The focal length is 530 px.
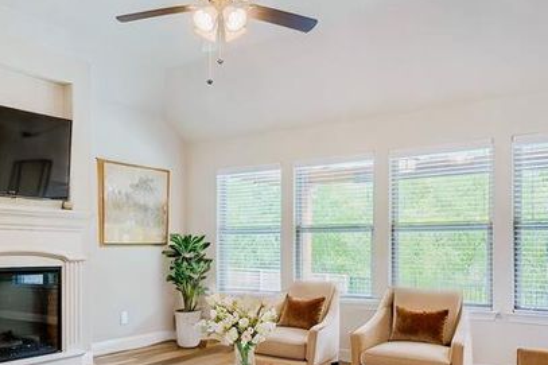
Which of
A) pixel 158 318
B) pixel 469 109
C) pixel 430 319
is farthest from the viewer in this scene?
pixel 158 318

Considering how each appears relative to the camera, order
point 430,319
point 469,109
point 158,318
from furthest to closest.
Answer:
point 158,318 → point 469,109 → point 430,319

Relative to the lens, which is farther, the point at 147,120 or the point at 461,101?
the point at 147,120

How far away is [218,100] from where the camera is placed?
6518mm

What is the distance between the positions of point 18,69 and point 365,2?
3.13m

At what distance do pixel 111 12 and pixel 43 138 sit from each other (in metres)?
1.31

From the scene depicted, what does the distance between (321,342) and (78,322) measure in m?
2.44

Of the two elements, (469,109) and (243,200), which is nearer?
(469,109)

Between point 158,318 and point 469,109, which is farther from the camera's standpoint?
point 158,318

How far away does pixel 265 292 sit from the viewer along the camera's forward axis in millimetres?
6619

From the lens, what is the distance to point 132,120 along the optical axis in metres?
6.53

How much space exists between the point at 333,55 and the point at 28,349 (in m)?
4.08

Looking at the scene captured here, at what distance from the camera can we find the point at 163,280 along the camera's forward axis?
675cm

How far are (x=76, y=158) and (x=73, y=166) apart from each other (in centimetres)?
9

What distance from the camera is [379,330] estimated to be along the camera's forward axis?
4630 mm

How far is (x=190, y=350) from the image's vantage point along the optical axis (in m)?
6.18

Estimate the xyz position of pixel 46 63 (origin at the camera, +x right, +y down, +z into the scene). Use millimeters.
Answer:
(-2209, -1137, 5049)

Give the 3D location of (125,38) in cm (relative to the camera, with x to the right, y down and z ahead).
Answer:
(-150, -142, 535)

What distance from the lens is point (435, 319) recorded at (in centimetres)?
453

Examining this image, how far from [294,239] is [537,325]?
262 cm

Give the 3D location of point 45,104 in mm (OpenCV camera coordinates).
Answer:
(-2304, -779, 5194)

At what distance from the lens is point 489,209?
17.7 ft

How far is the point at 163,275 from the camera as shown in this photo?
6763mm
